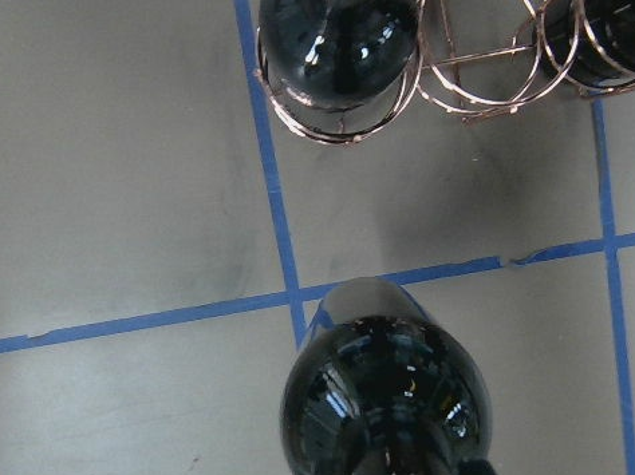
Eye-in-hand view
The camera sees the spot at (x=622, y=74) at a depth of 34.7 cm.
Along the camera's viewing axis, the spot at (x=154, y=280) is 44.6 cm out.
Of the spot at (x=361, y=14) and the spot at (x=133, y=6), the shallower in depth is the spot at (x=361, y=14).
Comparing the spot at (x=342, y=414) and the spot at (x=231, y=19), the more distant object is the spot at (x=231, y=19).
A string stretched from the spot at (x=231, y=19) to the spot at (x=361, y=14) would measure 21.2 cm.
